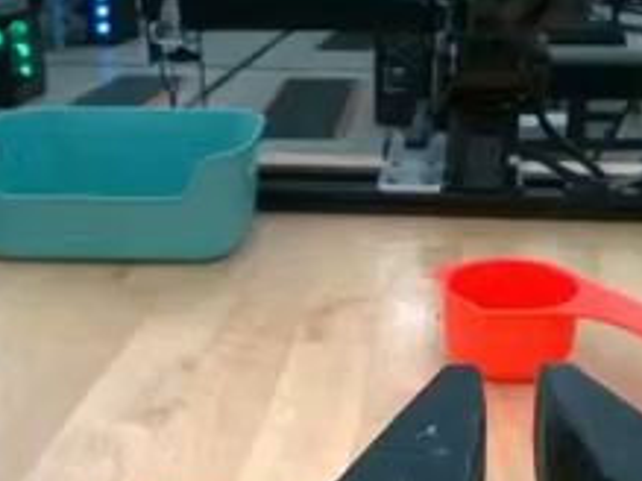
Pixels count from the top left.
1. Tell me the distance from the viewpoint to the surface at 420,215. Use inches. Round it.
~30 inches
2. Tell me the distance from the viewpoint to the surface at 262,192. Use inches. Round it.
~31 inches
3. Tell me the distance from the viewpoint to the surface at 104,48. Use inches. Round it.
~196 inches
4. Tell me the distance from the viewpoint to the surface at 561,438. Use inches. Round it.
~3 inches
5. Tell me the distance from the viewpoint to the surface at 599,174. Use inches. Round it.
~30 inches
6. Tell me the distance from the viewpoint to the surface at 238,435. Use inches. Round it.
~18 inches
